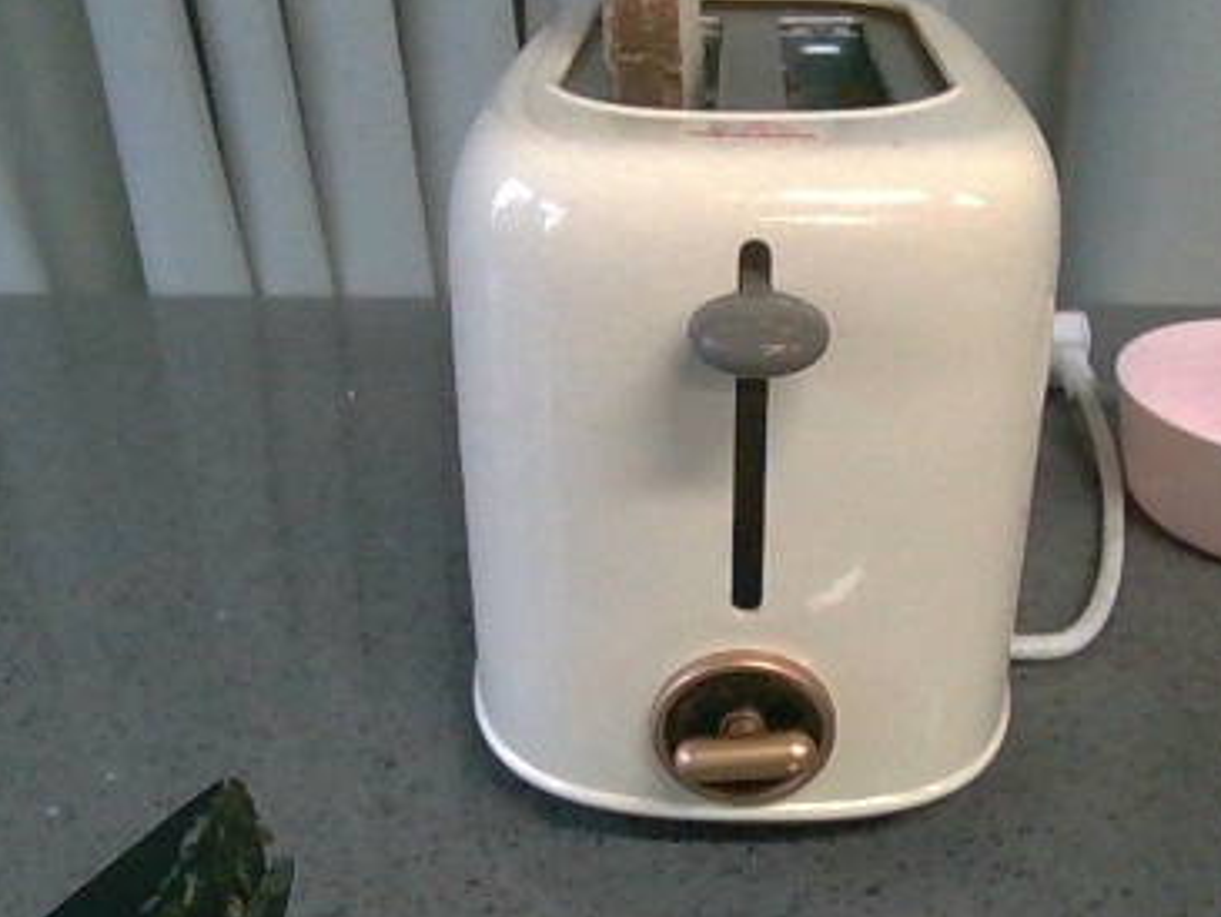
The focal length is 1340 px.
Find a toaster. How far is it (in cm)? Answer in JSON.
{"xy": [750, 316], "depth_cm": 22.1}
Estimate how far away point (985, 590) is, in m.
0.28
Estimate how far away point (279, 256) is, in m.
0.63
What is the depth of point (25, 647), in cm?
38.4
